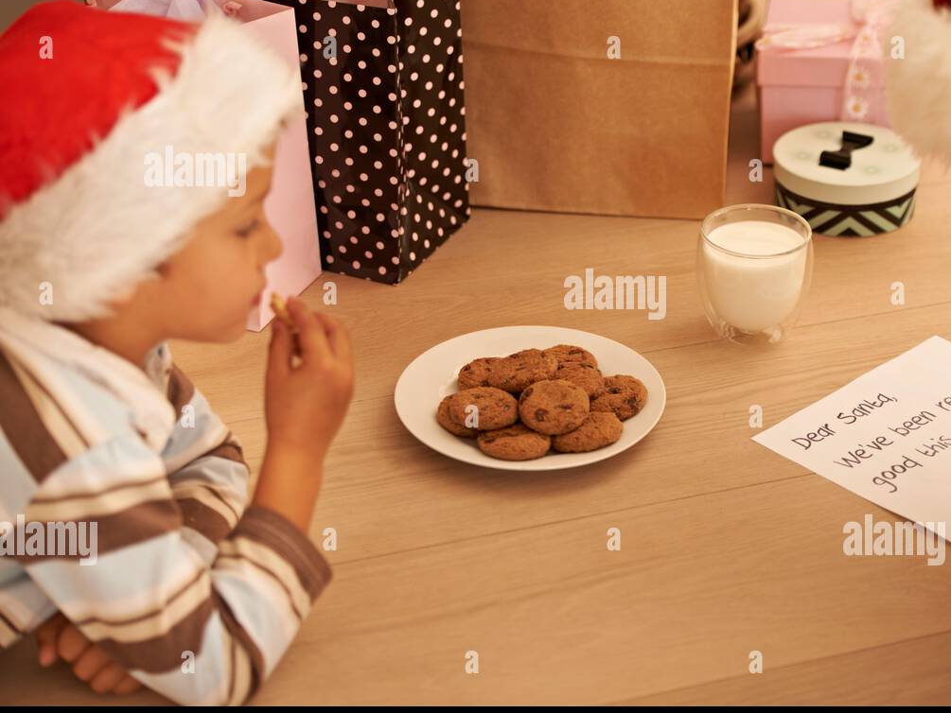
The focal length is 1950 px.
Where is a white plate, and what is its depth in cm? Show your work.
Position in the image: (504, 343)
Edge pixels: (394, 392), (664, 390)
Size in the image = sqrt((664 - 394)^2 + (392 - 390)^2) = 270 px
True size ≈ 20.2 cm
Distance = focal length * true size / size in the image = 1950 * 20.2 / 270 = 145.9 cm
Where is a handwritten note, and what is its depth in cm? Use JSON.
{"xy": [915, 443], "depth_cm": 141.7}
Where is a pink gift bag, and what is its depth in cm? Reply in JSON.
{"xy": [287, 156], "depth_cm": 152.7}
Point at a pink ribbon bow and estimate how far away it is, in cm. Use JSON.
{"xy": [857, 31], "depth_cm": 175.1}
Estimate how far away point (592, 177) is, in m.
1.70
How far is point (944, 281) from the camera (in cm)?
161.6
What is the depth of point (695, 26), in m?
1.62
